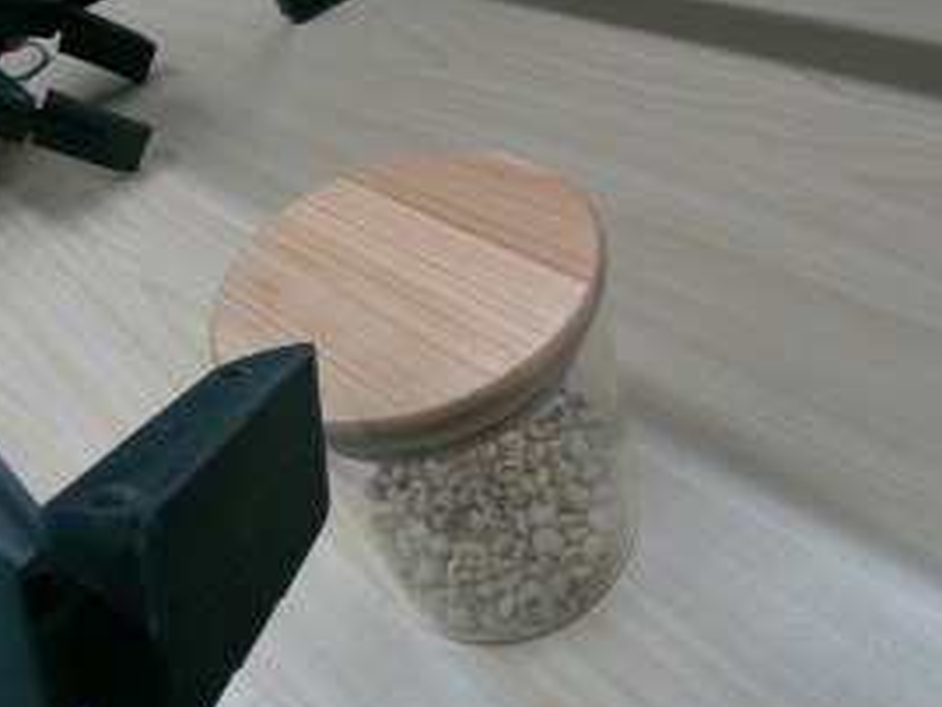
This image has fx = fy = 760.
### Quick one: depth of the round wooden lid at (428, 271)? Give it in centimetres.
12.5

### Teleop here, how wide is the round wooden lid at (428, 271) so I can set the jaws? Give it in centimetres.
6.4

